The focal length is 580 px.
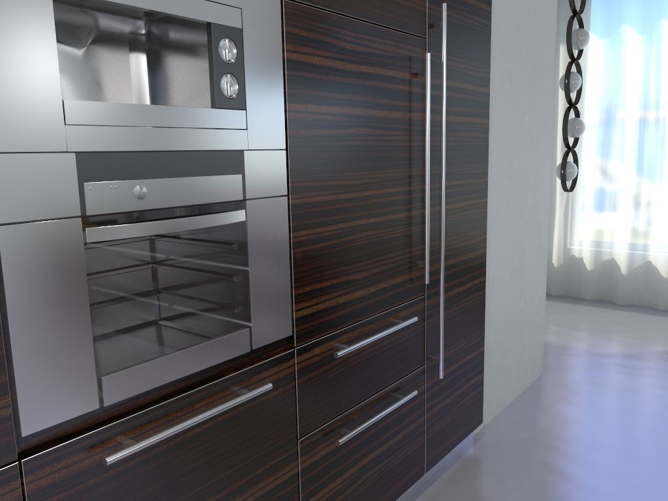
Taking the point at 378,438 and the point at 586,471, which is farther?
the point at 586,471

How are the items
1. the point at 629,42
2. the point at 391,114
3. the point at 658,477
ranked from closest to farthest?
the point at 391,114
the point at 658,477
the point at 629,42

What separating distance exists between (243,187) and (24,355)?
0.66m

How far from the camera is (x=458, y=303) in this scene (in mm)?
2612

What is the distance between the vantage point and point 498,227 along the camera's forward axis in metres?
3.06

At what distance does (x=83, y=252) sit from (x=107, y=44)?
1.98 ft

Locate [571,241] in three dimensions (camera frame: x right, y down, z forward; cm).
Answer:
(235, -9, 572)

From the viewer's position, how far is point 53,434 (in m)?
1.20

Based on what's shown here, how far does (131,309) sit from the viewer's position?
1.29 metres

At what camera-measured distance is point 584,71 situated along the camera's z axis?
543 cm

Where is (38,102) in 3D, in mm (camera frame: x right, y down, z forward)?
(-561, -281, 1099)

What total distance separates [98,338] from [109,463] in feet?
0.87

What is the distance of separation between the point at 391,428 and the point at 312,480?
0.48m

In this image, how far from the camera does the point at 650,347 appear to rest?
432cm

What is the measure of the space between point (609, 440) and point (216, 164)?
257cm

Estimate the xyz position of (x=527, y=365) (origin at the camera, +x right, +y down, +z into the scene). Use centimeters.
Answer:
(121, 72, 361)

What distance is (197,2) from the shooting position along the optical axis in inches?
53.7

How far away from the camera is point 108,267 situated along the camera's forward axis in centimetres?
124

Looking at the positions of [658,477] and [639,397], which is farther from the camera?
[639,397]

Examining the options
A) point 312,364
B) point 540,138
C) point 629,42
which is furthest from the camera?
point 629,42

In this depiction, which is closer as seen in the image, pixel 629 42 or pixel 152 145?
pixel 152 145

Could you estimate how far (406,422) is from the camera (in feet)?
7.63

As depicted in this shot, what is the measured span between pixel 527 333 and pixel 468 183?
1390mm
